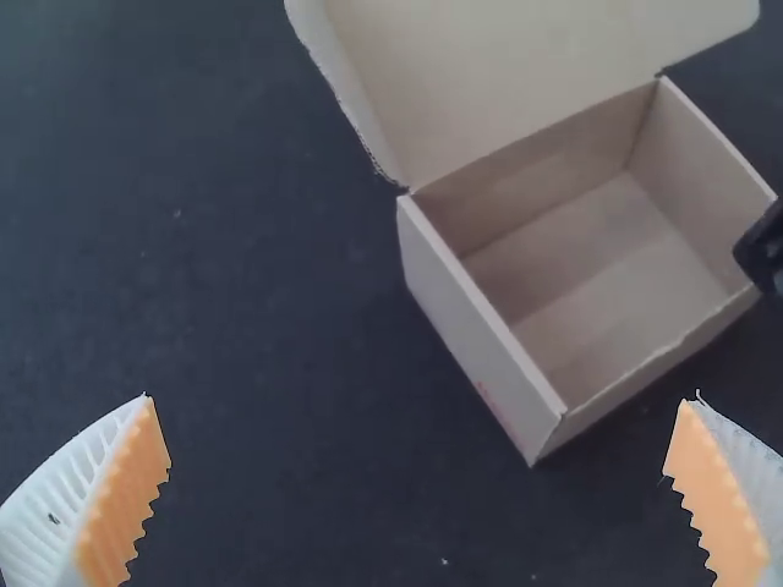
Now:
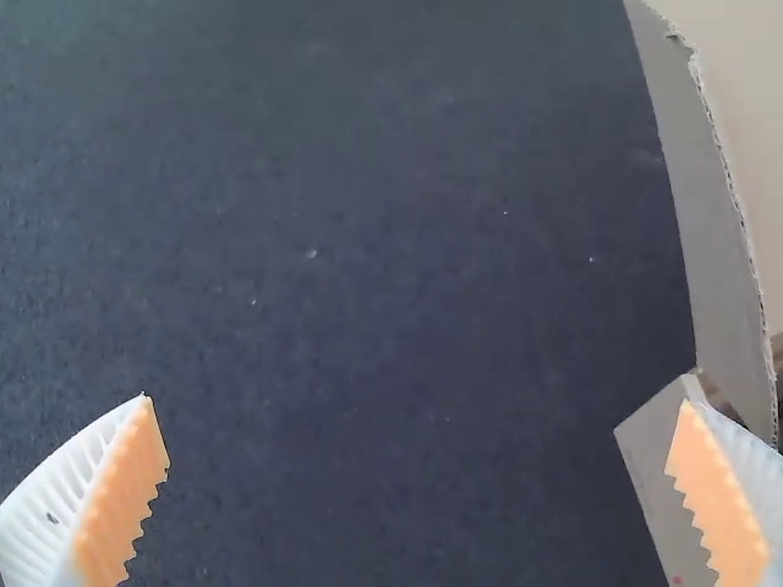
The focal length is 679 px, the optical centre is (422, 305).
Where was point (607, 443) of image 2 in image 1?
[406, 293]
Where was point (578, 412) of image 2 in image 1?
[379, 276]
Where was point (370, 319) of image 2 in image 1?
[221, 247]
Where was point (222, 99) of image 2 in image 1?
[106, 131]
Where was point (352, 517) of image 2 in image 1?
[226, 382]
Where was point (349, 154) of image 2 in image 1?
[196, 145]
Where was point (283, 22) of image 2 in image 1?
[142, 67]
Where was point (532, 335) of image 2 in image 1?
[337, 231]
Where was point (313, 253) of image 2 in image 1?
[179, 214]
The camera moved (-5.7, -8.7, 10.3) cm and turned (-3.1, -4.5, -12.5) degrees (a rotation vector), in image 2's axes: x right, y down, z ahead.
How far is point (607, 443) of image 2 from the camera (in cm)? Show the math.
Match in image 1: (406, 293)
Lens distortion: too large to triangulate
Depth by eye ~ 28.4 cm
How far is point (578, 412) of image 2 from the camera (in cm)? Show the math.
Match in image 1: (379, 276)
Lens distortion: small
With the camera's turn undone = (379, 276) rotated by (3.1, 4.5, 12.5) degrees = (443, 237)
Disparity in y = 237 - 412 = -175 px
Pixels from centre = 237 - 305 = -68 px
Depth = (focal length * move down - pixels from centre * move ahead) / disparity = (679 * (-8.7) - (-68) * 10.3) / (-175) = (-5907.3 - (-700.4)) / (-175) = -5206.9 / (-175) = 29.8 cm
